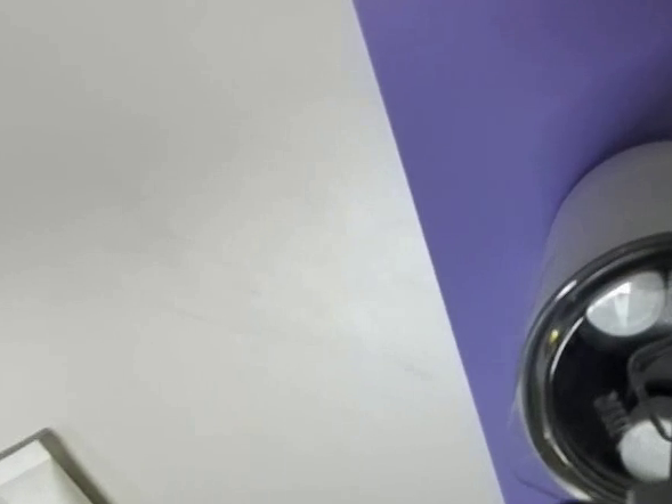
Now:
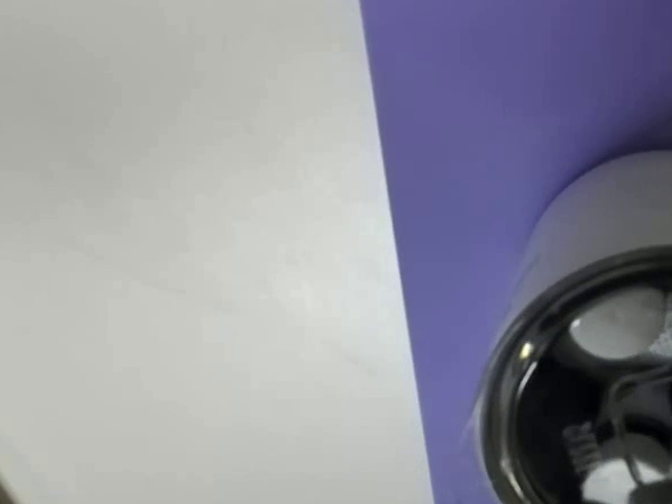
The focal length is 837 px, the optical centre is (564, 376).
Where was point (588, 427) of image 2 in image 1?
[614, 396]
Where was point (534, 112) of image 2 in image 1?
[535, 123]
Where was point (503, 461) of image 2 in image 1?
[547, 434]
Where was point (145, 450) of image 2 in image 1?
[240, 472]
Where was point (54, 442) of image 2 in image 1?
[162, 476]
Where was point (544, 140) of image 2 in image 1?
[548, 146]
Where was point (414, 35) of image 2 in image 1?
[419, 73]
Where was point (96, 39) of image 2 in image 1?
[148, 121]
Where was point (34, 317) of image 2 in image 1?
[130, 369]
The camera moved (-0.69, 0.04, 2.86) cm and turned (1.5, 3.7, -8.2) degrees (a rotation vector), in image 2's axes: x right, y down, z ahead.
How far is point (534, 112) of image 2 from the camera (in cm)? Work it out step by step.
Match in image 1: (535, 123)
Lens distortion: small
Corrected for the turn = (535, 123) rotated by (-1.5, -3.7, 8.2) degrees = (516, 141)
Parallax in y = 141 - 112 = 29 px
Pixels from centre = 141 - 376 = -235 px
Depth = (focal length * move down - pixels from centre * move ahead) / parallax = (837 * 0.04 - (-235) * 2.86) / 29 = (33.48 - (-672.1)) / 29 = 705.58 / 29 = 24.3 cm
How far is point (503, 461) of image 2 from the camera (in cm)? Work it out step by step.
Match in image 1: (547, 434)
Lens distortion: small
Corrected for the turn = (547, 434) rotated by (-1.5, -3.7, 8.2) degrees = (483, 449)
Parallax in x = 483 - 503 = -20 px
Pixels from centre = 483 - 564 = -81 px
Depth = (focal length * move right - pixels from centre * move ahead) / parallax = (837 * (-0.69) - (-81) * 2.86) / (-20) = (-577.53 - (-231.66)) / (-20) = -345.87 / (-20) = 17.3 cm
